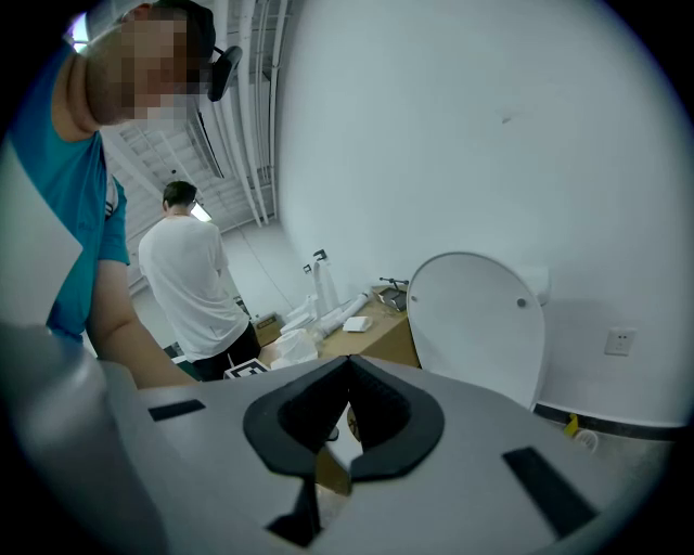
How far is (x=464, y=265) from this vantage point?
28.6 cm

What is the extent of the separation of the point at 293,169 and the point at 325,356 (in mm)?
1757

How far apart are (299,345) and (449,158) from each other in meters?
0.746

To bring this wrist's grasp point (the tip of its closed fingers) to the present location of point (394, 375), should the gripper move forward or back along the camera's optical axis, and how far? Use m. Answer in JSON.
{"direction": "back", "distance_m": 0.029}

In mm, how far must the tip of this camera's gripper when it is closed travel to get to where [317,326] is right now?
612

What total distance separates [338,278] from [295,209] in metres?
1.117

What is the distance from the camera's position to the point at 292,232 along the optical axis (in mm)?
2788

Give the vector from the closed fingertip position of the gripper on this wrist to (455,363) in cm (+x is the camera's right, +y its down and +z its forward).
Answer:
(30.2, 18.7, 26.7)

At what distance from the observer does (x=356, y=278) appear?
133.1 cm

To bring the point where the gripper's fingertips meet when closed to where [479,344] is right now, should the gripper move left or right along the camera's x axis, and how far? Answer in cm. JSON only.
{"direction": "right", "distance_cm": 30.1}

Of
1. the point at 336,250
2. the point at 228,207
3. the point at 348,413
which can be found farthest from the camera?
the point at 228,207

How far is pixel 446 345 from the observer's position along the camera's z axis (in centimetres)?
38.9

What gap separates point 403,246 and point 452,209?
29.1 centimetres

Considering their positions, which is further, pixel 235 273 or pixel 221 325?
pixel 235 273

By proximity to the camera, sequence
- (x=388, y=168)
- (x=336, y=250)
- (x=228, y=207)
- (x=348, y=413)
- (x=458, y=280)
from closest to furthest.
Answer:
(x=458, y=280) < (x=348, y=413) < (x=388, y=168) < (x=336, y=250) < (x=228, y=207)

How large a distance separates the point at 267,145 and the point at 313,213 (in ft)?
3.953

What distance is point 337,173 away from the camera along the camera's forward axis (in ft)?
2.942

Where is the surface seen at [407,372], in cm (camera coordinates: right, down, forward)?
(3.3, 5.3, 8.1)

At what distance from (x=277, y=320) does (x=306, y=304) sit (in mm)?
927

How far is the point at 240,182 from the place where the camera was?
230.8 cm

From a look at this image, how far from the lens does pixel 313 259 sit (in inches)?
90.92

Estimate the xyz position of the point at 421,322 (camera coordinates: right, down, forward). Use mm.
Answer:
(214, 136, 452)

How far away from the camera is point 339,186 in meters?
0.942

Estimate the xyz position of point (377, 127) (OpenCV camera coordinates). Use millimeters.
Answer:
(115, -588, 509)

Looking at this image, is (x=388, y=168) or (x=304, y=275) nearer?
(x=388, y=168)

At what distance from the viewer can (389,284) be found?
0.912m

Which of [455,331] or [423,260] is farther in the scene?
[423,260]
